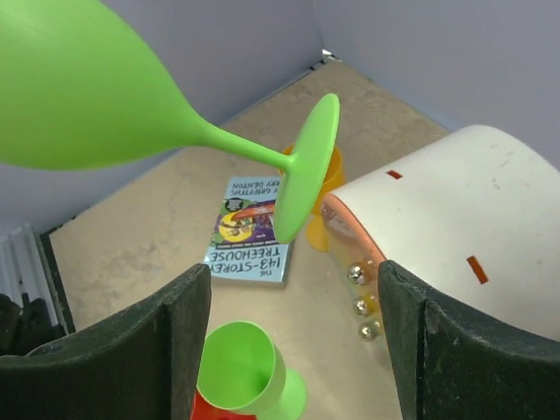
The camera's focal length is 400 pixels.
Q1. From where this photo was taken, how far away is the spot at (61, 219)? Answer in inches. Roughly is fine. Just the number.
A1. 34

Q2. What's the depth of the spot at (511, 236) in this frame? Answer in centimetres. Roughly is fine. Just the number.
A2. 30

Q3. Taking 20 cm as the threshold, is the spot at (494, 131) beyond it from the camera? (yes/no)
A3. Yes.

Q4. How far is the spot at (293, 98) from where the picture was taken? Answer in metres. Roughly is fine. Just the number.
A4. 0.85

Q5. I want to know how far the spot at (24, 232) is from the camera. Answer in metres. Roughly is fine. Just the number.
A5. 0.81

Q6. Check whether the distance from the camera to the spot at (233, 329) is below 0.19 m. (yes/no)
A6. No.

